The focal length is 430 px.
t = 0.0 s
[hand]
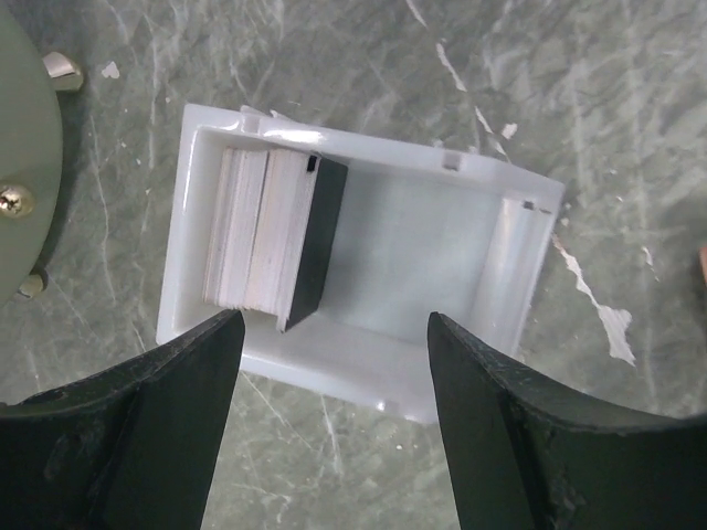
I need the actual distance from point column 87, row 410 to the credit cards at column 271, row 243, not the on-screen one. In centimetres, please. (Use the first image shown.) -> 16.1 centimetres.
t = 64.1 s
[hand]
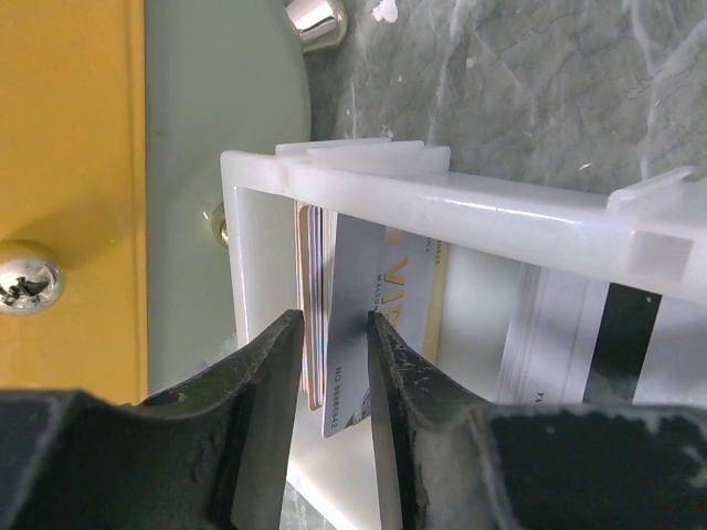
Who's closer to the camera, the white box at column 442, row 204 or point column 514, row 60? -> The white box at column 442, row 204.
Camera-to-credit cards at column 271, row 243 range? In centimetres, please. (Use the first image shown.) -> 22.2 centimetres.
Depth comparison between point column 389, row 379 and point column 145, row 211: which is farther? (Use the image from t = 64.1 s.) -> Point column 145, row 211.
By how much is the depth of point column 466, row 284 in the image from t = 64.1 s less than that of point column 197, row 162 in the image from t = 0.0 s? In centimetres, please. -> 3.8 centimetres.
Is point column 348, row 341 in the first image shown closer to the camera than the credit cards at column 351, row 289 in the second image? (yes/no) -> No.
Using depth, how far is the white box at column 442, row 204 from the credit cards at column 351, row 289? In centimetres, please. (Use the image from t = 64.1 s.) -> 5.6 centimetres.
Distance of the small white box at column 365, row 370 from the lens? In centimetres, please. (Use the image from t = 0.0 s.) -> 21.6 centimetres.
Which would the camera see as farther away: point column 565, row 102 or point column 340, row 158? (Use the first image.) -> Point column 565, row 102.
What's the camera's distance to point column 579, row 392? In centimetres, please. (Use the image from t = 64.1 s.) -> 13.4 centimetres.
